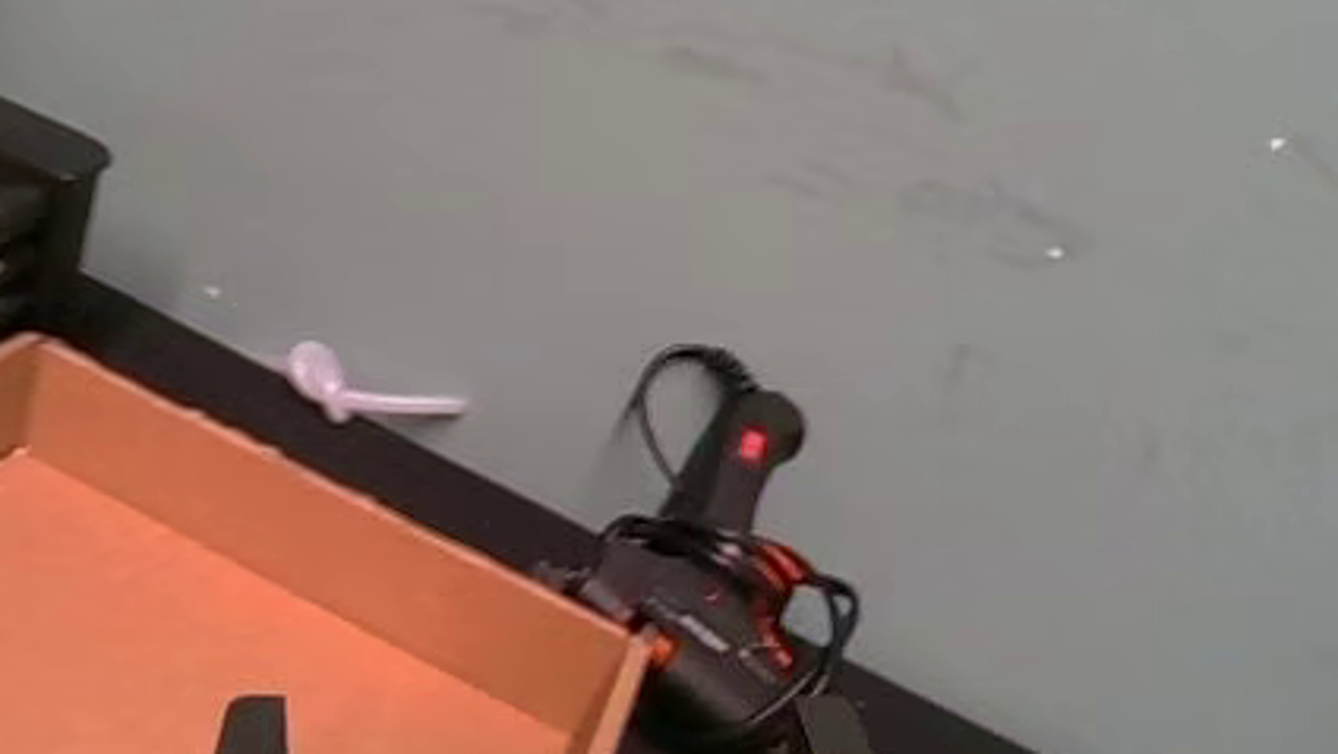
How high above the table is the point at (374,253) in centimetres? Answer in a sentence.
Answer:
Relative to the table, the height of the point at (374,253) is 5.7 centimetres.
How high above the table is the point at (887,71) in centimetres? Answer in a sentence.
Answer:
Measured up from the table, the point at (887,71) is at 18.2 centimetres.
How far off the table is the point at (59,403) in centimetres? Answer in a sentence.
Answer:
Relative to the table, the height of the point at (59,403) is 2.3 centimetres.
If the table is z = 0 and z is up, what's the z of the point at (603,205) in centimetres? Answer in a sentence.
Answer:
The point at (603,205) is 10.8 centimetres above the table.
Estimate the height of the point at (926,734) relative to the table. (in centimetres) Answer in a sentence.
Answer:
Relative to the table, the height of the point at (926,734) is 0.0 centimetres.
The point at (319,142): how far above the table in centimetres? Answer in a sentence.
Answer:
Measured up from the table, the point at (319,142) is at 8.7 centimetres.
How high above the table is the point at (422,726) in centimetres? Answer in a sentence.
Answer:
Measured up from the table, the point at (422,726) is at 0.0 centimetres.
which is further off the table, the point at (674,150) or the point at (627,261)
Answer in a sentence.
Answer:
The one that's higher is the point at (674,150).
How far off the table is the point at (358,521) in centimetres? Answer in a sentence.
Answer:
The point at (358,521) is 3.3 centimetres above the table.
